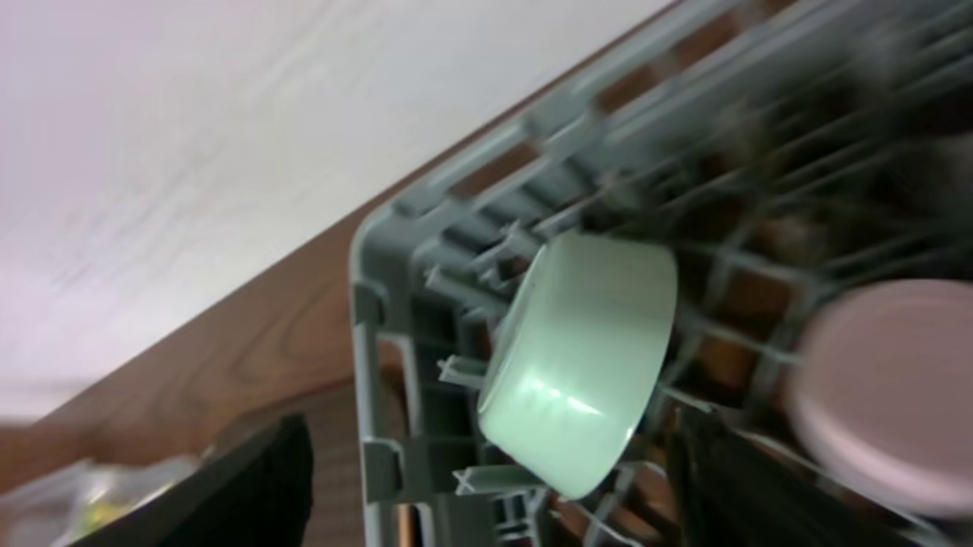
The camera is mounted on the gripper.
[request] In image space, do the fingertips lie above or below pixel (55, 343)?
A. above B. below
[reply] B
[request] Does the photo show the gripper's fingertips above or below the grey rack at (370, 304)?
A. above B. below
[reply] B
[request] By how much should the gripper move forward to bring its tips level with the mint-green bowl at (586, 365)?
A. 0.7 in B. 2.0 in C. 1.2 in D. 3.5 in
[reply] D
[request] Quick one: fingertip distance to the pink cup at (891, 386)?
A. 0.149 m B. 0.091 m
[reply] A
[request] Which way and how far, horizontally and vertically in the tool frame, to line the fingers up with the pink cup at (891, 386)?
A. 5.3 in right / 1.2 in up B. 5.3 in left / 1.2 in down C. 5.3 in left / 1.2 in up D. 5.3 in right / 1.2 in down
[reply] D
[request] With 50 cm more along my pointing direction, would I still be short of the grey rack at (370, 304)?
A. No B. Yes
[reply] A
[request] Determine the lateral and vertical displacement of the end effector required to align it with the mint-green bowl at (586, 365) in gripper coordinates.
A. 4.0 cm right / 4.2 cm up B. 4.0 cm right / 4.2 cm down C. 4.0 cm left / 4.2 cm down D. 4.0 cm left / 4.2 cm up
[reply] B
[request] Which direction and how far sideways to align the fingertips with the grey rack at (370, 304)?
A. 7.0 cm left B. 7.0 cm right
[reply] A
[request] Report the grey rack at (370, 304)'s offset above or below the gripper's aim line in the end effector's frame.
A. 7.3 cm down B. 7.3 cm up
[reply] A
